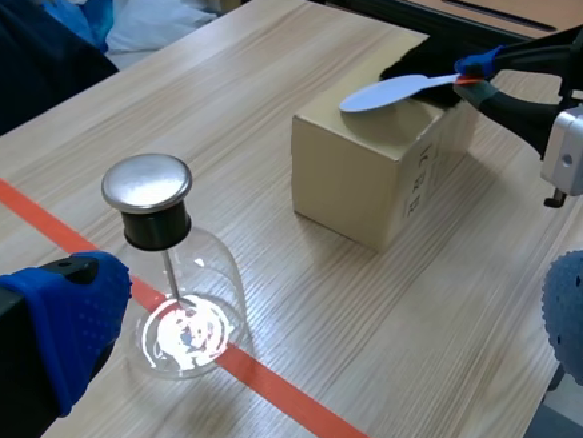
(1) Let me know the depth of the flask located at (168, 279). Reply in plain English.
Solution: The flask located at (168, 279) sits about 324 millimeters away.
(2) Depth check: which is nearer the camera, point (146, 2) or point (226, 95)? Reply in plain English.
Solution: Point (226, 95), by the look of it.
(3) Kindly provide the distance between the flask located at (168, 279) and point (374, 319). Reply in plain English.
Solution: Best guess: 166 millimeters.
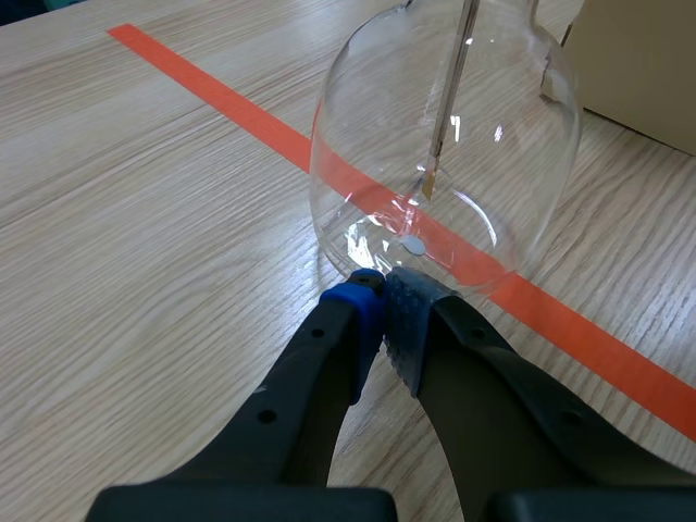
(4) Let me know the depth of the pale block located at (643, 64). Reply in plain English.
Solution: The pale block located at (643, 64) sits about 227 millimeters away.
(5) Depth check: which is nearer the camera, point (47, 86) or point (40, 459)? Reply in plain English.
Solution: Point (40, 459), by the look of it.
(6) Kindly provide the distance between point (40, 459) and the pale block located at (643, 64). Reply in plain English.
Solution: Best guess: 323 millimeters.
